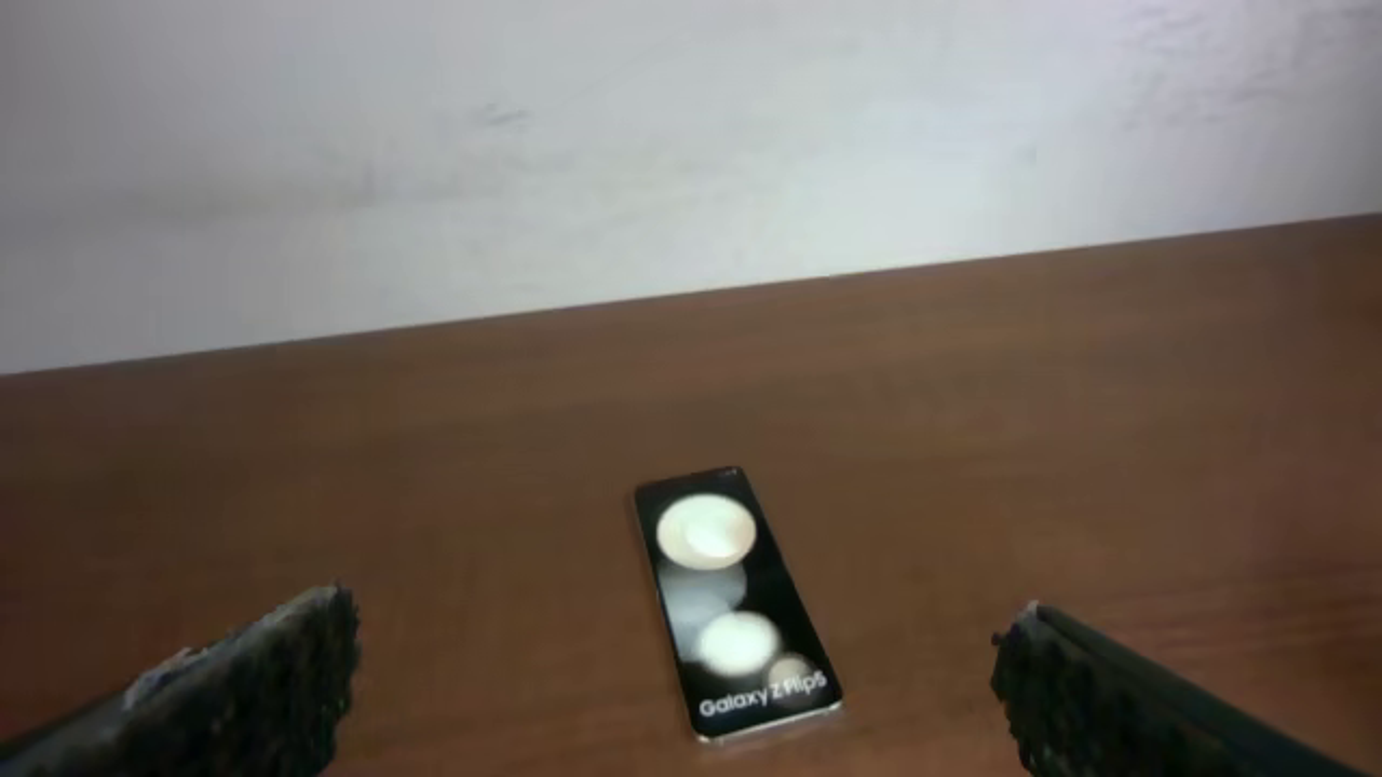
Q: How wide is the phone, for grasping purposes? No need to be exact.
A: Around 7 centimetres, I'd say.
